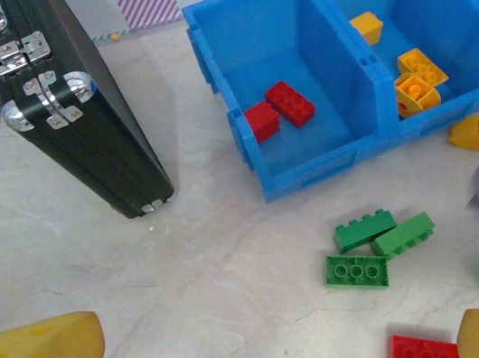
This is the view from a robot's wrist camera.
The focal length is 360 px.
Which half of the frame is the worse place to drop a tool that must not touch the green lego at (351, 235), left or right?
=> right
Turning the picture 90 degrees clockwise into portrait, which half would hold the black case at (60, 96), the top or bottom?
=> top
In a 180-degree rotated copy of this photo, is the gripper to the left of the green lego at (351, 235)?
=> no
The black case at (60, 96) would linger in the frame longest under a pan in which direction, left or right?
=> left
